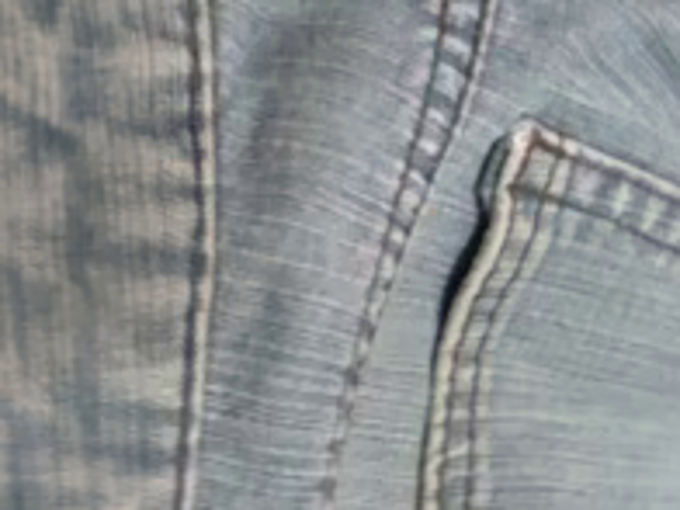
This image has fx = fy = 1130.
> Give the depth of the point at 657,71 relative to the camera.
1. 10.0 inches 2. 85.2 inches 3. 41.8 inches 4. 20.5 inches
1. 10.0 inches
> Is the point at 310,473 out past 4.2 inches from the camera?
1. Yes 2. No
1. Yes
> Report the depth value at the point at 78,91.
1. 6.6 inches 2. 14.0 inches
1. 6.6 inches
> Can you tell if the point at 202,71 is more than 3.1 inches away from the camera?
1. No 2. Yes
2. Yes
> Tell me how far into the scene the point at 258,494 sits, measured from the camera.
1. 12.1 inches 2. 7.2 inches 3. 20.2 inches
2. 7.2 inches
